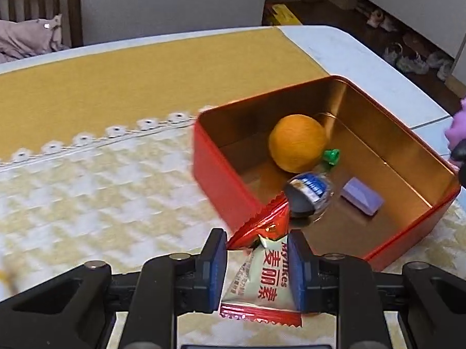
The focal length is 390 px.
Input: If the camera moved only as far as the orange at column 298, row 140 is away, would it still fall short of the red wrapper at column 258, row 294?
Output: No
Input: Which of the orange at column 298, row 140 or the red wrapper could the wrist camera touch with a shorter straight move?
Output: The red wrapper
